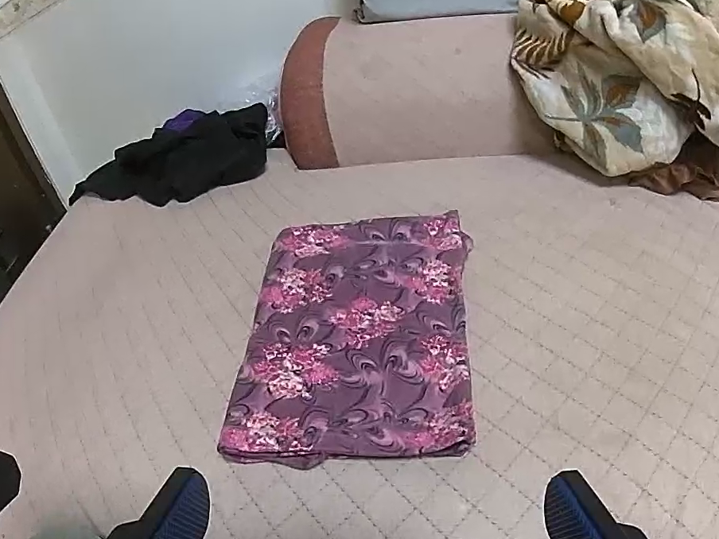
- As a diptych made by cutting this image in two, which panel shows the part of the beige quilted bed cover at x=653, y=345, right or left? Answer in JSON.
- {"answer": "right"}
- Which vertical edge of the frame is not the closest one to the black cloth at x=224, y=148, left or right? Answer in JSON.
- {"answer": "right"}
